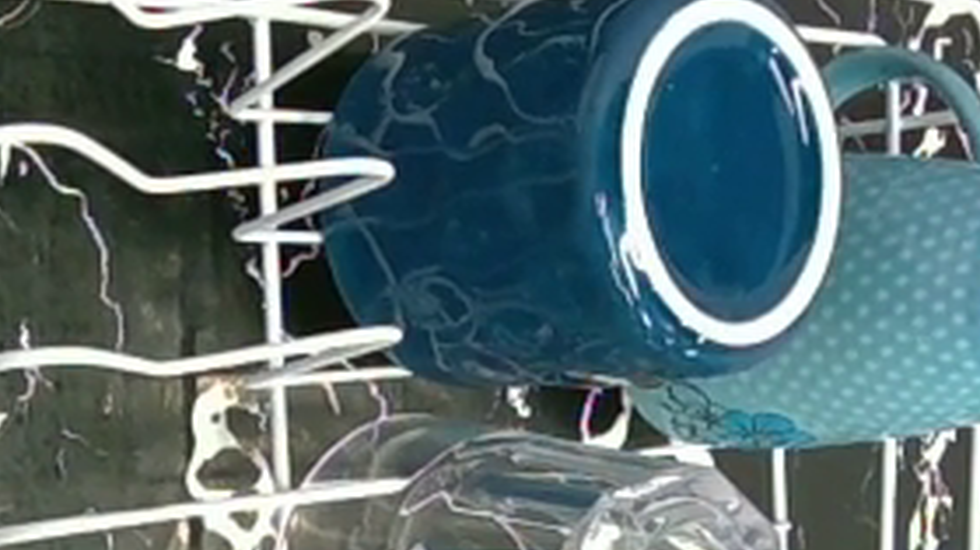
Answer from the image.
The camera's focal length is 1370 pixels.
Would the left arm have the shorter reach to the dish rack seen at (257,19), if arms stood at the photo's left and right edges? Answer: Yes.
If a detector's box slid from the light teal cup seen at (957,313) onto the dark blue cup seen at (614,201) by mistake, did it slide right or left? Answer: Left.
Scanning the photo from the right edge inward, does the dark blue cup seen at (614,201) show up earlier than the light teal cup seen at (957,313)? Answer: No.
